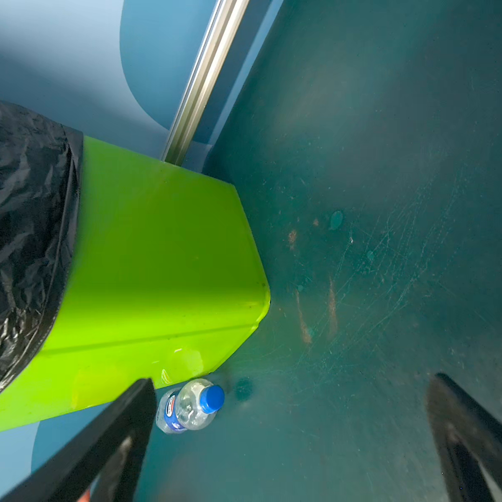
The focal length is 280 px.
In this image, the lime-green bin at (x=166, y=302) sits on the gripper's left.
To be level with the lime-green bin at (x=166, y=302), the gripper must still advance 14.2 cm.
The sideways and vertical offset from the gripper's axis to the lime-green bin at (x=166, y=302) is 10.0 cm left and 8.3 cm down.
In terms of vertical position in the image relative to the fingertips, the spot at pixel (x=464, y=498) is further down.
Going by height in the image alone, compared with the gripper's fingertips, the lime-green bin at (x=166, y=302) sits higher.
